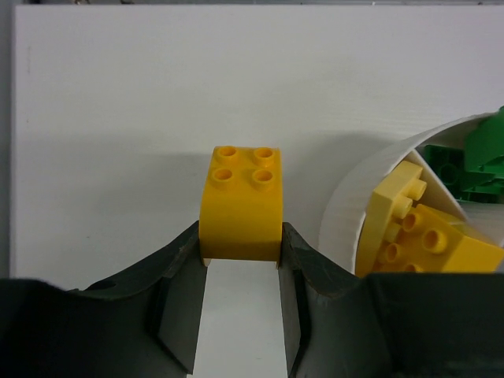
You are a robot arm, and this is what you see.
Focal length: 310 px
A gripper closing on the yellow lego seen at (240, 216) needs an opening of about 3.1 cm.
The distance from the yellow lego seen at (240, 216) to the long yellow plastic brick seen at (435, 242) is 7.4 cm.
